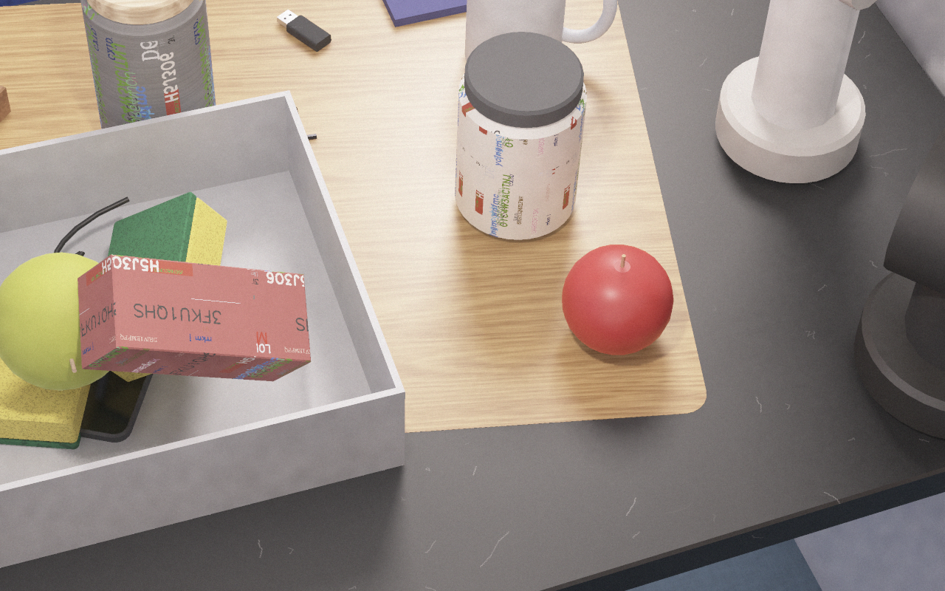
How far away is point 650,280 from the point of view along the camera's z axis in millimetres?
1214

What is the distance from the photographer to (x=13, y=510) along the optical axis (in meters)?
1.100

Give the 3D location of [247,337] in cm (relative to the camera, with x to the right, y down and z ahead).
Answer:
(-12.9, 2.4, 111.9)

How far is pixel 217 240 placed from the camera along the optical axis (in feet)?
4.004

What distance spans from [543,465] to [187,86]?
13.63 inches

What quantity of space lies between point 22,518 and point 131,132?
0.931 feet

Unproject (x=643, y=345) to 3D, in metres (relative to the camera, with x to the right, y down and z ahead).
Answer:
(0.108, 0.031, 1.227)

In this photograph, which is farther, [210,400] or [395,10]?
[395,10]

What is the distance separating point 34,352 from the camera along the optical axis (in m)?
1.117

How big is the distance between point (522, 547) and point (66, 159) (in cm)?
39.3

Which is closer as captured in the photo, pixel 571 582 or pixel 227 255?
pixel 571 582

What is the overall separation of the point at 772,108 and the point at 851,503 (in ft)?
0.958

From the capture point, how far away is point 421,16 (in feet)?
4.732

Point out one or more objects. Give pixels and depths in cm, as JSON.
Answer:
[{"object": "plug", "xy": [304, 30], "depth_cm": 142.4}]

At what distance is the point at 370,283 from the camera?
128.4 cm

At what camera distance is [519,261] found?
130.0 centimetres

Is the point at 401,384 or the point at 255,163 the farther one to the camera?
the point at 255,163

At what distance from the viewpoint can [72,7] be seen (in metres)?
1.444
